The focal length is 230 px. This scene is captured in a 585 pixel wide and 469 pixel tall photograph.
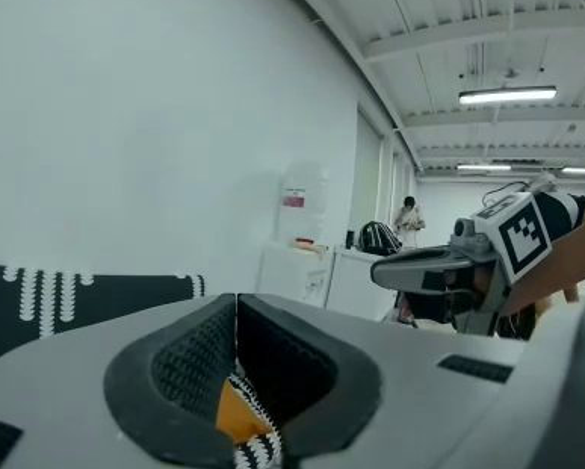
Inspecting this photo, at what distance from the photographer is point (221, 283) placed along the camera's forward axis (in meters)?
1.16

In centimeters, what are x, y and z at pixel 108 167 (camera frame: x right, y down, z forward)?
(-65.0, -21.6, 61.5)

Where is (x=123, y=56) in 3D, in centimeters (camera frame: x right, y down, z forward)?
(-62.1, -66.1, 53.3)

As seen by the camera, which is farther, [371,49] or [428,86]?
[428,86]

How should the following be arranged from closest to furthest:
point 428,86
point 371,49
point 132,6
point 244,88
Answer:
point 132,6
point 244,88
point 371,49
point 428,86

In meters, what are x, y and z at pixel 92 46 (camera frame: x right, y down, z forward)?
(-0.693, -0.656, 0.429)

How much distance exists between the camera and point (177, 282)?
90.5 centimetres

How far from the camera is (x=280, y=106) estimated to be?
4.289ft

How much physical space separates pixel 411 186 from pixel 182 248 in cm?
607.6

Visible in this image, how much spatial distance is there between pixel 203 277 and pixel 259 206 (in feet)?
1.65

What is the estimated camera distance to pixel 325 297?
221.8 centimetres

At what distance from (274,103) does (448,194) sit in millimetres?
6330

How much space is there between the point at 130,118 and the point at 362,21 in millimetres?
2267

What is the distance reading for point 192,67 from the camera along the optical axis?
0.79 meters

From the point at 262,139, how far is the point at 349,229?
1903 millimetres

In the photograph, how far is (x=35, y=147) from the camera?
0.39 m

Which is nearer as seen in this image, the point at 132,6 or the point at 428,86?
the point at 132,6

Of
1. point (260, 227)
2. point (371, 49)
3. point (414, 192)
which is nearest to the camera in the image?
point (260, 227)

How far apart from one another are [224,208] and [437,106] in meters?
3.69

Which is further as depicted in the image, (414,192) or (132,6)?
(414,192)

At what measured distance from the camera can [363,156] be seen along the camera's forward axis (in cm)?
305.0

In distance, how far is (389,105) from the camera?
2.86 meters

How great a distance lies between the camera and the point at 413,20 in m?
1.50
